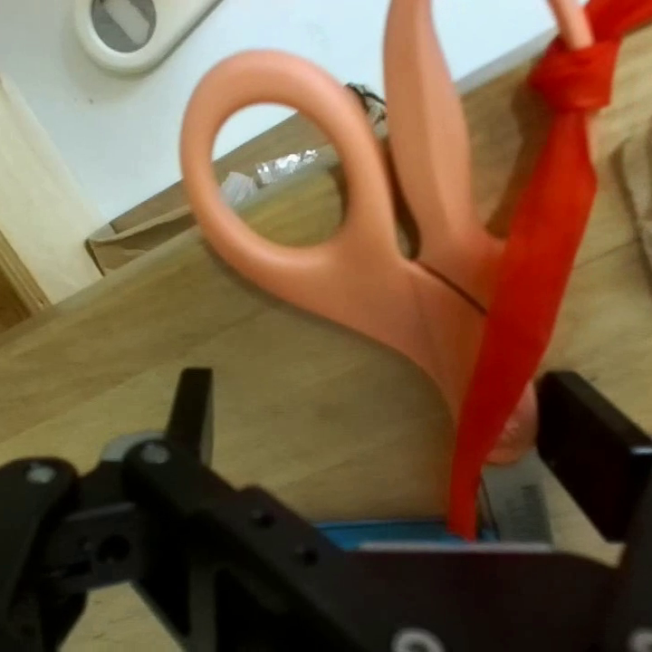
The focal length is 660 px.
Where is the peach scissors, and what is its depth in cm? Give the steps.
Position in the image: (413, 302)
Endpoints: (231, 266), (470, 193)
Span in the image = sqrt((470 - 231)^2 + (266 - 193)^2) = 250 px
Real span ≈ 5.3 cm
Distance = focal length * real span / span in the image = 660 * 5.3 / 250 = 14.0 cm
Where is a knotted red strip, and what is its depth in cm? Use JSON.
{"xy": [570, 78], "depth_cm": 12.7}
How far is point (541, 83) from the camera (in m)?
0.132
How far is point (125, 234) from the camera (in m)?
0.314
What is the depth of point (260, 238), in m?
0.150
